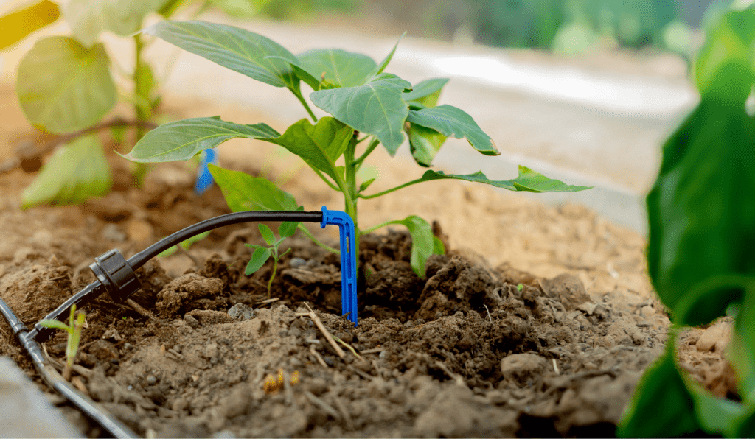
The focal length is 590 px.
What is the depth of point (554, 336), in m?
0.272
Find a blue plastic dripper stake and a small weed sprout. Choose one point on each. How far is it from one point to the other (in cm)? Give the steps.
Blue plastic dripper stake: at (344, 258), depth ~ 27.9 cm
Small weed sprout: at (71, 336), depth ~ 22.7 cm
Gap in the image plane ~ 10.5 cm
Depth gap = 27.9 - 22.7 = 5.2 cm
Total distance = sqrt(gap in the image plane**2 + depth gap**2) = sqrt(10.5**2 + 5.2**2) = 11.7 cm
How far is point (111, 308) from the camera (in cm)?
27.8
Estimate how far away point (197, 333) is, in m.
0.261
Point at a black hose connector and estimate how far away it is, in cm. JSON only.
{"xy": [116, 275], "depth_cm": 25.3}
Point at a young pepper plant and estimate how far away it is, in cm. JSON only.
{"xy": [332, 134], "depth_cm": 26.5}
